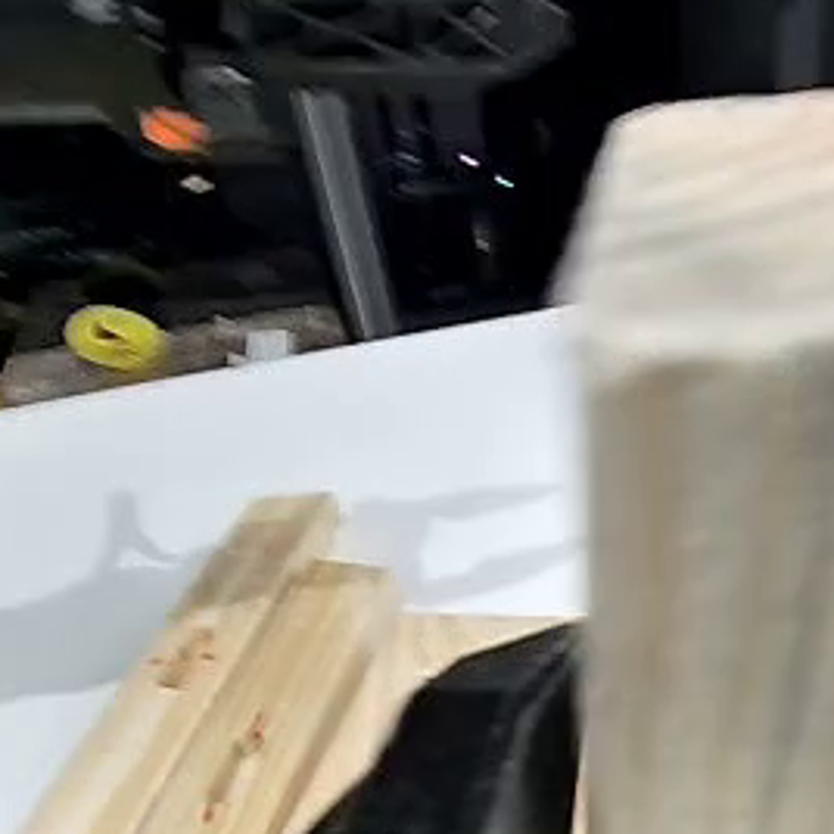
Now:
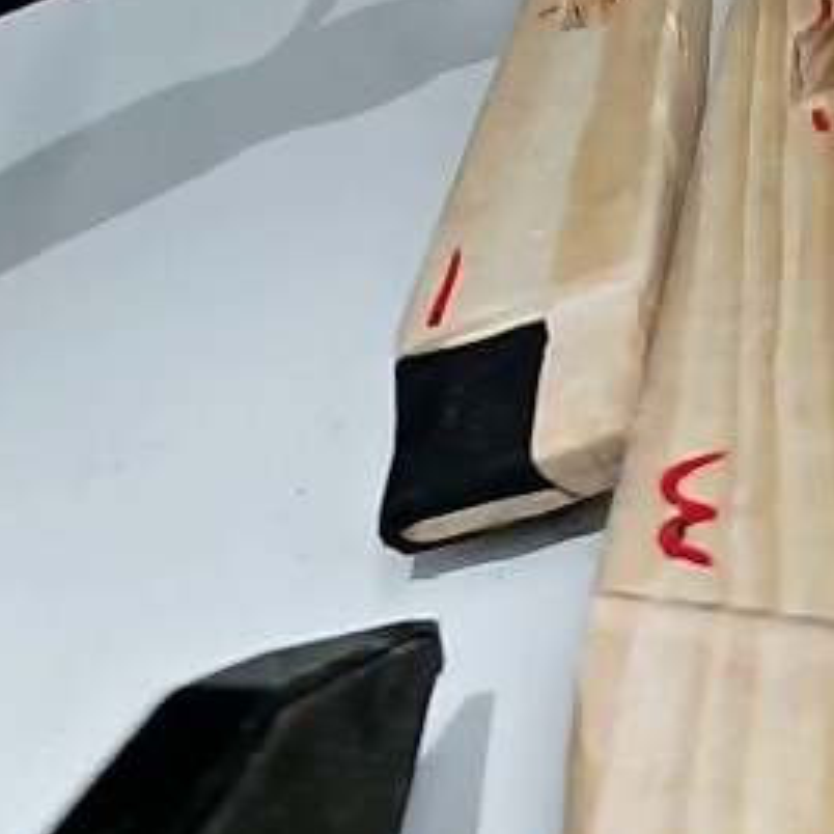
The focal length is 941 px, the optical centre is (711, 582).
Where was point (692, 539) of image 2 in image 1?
out of view
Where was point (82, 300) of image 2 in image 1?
out of view
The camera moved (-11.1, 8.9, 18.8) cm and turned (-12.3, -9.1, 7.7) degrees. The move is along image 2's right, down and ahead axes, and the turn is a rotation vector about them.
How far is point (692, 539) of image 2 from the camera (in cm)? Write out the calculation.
Same point in image 1: out of view, so can't triangulate
Depth: about 9.6 cm
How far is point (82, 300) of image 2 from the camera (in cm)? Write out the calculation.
Same point in image 1: out of view, so can't triangulate
Depth: about 20.5 cm
